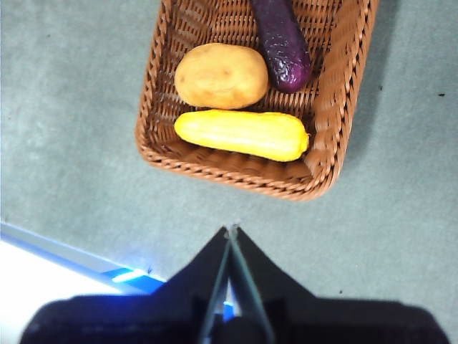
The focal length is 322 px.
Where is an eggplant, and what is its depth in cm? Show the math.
Position in the image: (280, 41)
Endpoints: (261, 49), (304, 38)
Apparent size = sqrt((304 - 261)^2 + (49 - 38)^2) = 44 px
True size: about 4.0 cm
Depth = focal length * true size / apparent size = 322 * 4.0 / 44 = 29.3 cm
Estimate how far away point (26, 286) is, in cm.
41.6
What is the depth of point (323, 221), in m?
0.326
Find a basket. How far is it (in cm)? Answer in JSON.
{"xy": [337, 107], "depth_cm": 26.6}
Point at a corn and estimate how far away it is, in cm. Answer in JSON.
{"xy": [242, 135], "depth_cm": 29.5}
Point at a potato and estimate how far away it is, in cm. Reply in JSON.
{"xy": [220, 76], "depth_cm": 28.3}
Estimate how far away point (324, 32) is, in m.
0.321
